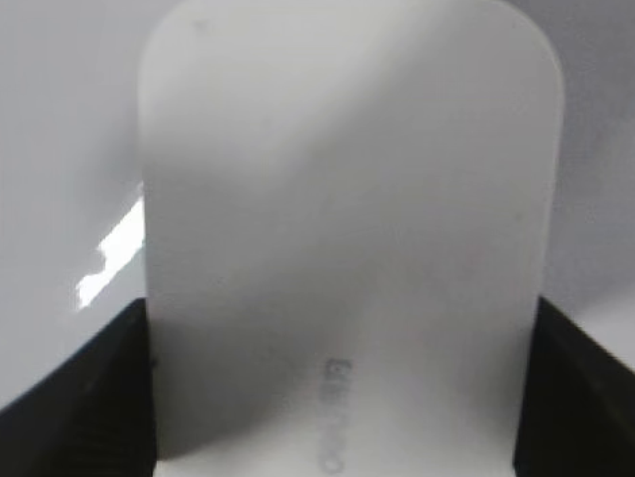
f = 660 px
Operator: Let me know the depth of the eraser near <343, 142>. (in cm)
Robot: 9.5 centimeters or so.
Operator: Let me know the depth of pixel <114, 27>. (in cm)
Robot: 13.1 centimeters or so.
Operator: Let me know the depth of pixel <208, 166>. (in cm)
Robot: 9.8 centimeters or so.
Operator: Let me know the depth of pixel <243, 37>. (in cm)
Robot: 9.2 centimeters or so.
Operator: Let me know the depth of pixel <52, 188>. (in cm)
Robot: 14.8 centimeters or so.
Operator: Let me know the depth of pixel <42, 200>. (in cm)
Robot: 15.0 centimeters or so.
